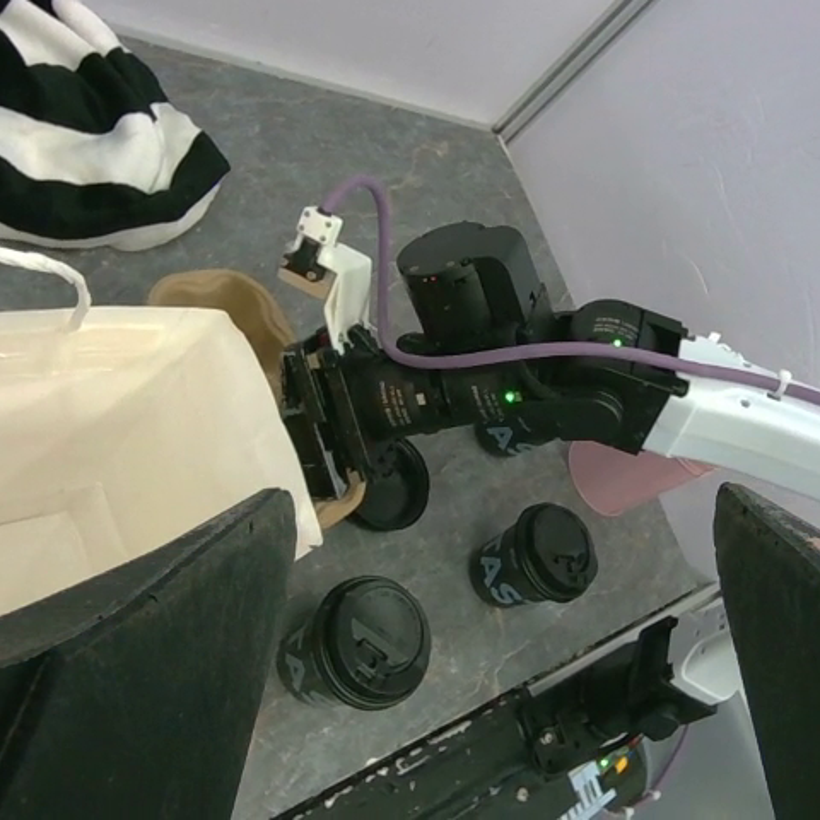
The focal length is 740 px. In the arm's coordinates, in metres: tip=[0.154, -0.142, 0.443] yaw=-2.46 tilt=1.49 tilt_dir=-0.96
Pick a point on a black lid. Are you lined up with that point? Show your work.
Black lid: pixel (374, 622)
Going straight down, the gripper lands at: (23, 763)
Offset right in the image ~ 0.167 m
Offset up in the image ~ 0.091 m
Image right, in the arm's axes = (cos(yaw), sin(yaw)) = (cos(-2.46), sin(-2.46)) = (-0.777, -0.630)
Image up, in the arm's axes = (-sin(yaw), cos(yaw)) = (0.630, -0.777)
Move = offset right * image right + offset up * image up = 0.167 * (-0.777, -0.630) + 0.091 * (0.630, -0.777) = (-0.072, -0.176) m
New position = tip + move = (0.154, -0.142) + (-0.072, -0.176) = (0.082, -0.318) m
Distance to move = sqrt((-0.072)**2 + (-0.176)**2) = 0.190 m
Lined up (within 0.02 m)? 0.190 >= 0.02, so no
